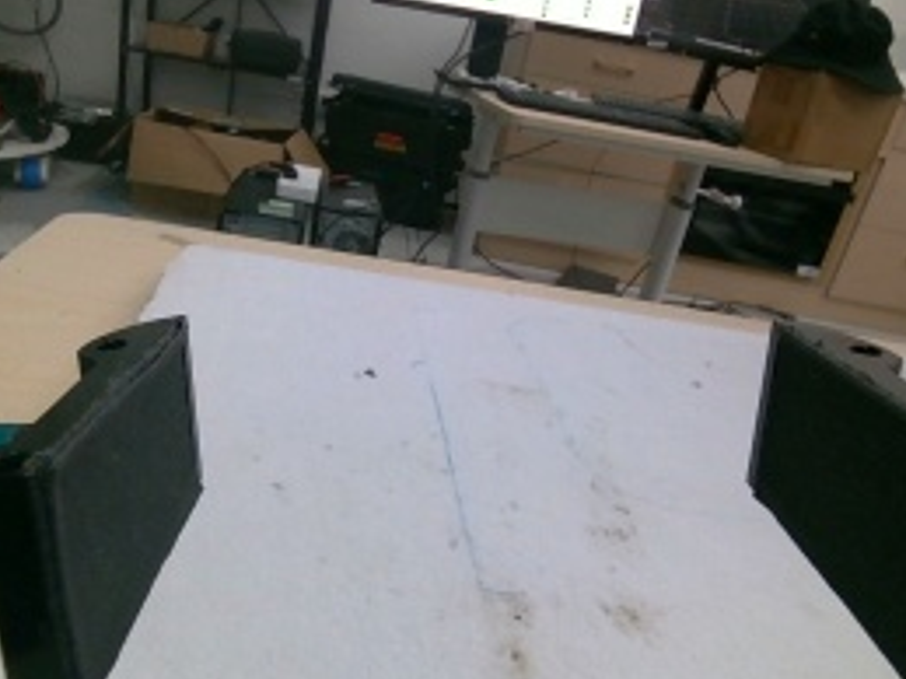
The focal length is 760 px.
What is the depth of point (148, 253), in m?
0.468
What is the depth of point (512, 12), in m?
1.667
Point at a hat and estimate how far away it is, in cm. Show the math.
Location: (837, 43)
Edge pixels: (834, 72), (853, 1)
Apparent size = √((853 - 834)² + (72 - 1)²) = 73 px
Physical size ≈ 14.5 cm
Depth = focal length · physical size / apparent size = 760 · 14.5 / 73 = 151.0 cm
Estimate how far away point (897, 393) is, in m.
0.082
